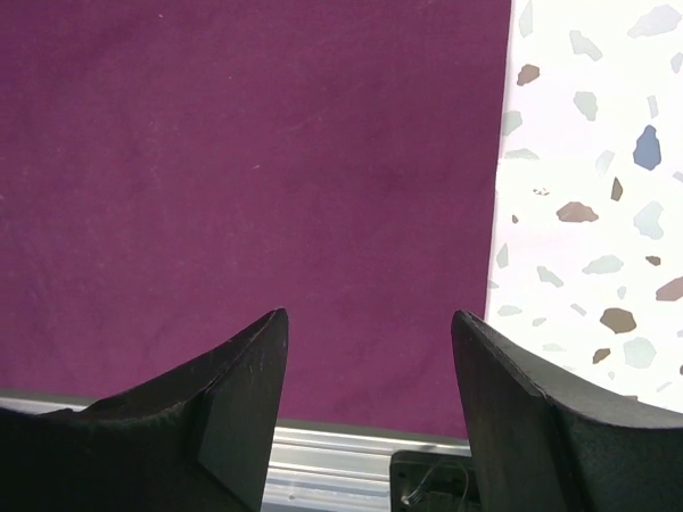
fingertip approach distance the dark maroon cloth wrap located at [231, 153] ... 125 millimetres
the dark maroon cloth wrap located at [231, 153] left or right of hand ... Left
